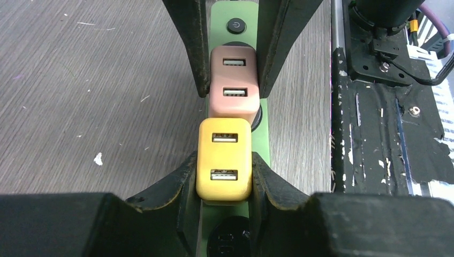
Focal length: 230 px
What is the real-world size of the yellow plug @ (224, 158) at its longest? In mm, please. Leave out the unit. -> 40
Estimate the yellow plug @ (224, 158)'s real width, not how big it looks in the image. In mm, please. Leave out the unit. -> 25
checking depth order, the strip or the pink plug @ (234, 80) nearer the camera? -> pink plug
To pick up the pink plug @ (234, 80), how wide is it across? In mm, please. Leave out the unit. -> 24
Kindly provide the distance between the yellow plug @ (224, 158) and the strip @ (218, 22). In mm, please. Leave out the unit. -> 139
